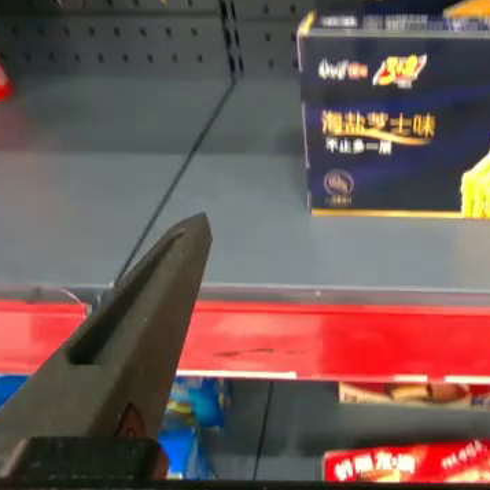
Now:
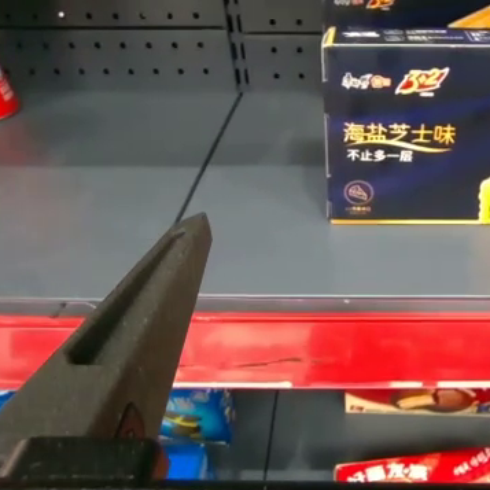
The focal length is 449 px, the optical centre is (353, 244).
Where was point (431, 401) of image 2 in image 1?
[425, 393]
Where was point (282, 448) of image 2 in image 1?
[275, 435]
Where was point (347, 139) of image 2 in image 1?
[326, 129]
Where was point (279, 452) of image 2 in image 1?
[272, 439]
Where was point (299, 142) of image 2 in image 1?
[288, 132]
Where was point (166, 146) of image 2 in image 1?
[156, 133]
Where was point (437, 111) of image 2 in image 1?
[416, 102]
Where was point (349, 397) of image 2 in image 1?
[343, 386]
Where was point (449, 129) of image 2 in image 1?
[428, 120]
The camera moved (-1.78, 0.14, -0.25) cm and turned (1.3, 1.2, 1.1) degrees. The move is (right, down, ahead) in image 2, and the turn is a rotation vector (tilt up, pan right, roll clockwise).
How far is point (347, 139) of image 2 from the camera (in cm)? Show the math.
Same point in image 1: (326, 129)
Lens distortion: small
With the camera's turn undone = (326, 129) rotated by (-1.3, -1.2, -1.1) degrees = (315, 140)
Parallax in x = 315 - 347 = -32 px
Pixels from centre = 315 - 353 = -38 px
Depth = (focal length · move right - pixels from centre · move ahead) / parallax = (449 · (-1.78) - (-38) · (-0.25)) / (-32) = (-799.22 - 9.5) / (-32) = -808.72 / (-32) = 25.3 cm
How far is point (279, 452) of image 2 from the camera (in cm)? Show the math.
Same point in image 1: (272, 439)
Lens distortion: small
With the camera's turn undone = (272, 439) rotated by (-1.3, -1.2, -1.1) degrees = (265, 454)
Parallax in x = 265 - 279 = -14 px
Pixels from centre = 265 - 353 = -88 px
Depth = (focal length · move right - pixels from centre · move ahead) / parallax = (449 · (-1.78) - (-88) · (-0.25)) / (-14) = (-799.22 - 22) / (-14) = -821.22 / (-14) = 58.7 cm
